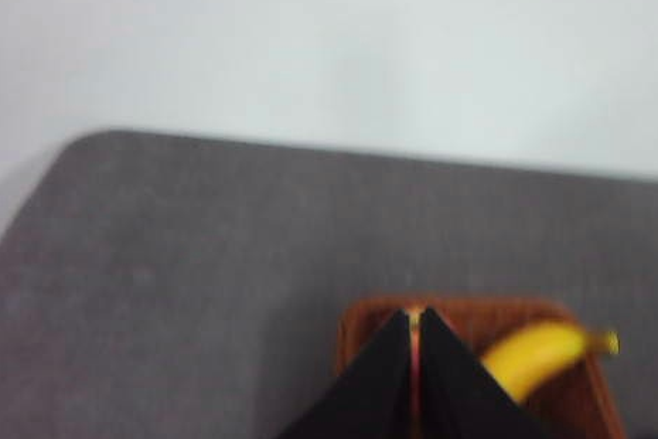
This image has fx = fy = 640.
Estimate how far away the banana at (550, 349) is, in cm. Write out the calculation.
Real size ≈ 3.8 cm
Opposite edges: (537, 324), (561, 370)
Apparent size = √((561 - 537)² + (370 - 324)²) = 52 px
Depth = focal length · real size / apparent size = 640 · 3.8 / 52 = 46.8 cm
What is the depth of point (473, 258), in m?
0.661
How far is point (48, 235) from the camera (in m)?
0.604
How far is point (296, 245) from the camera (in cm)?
64.0
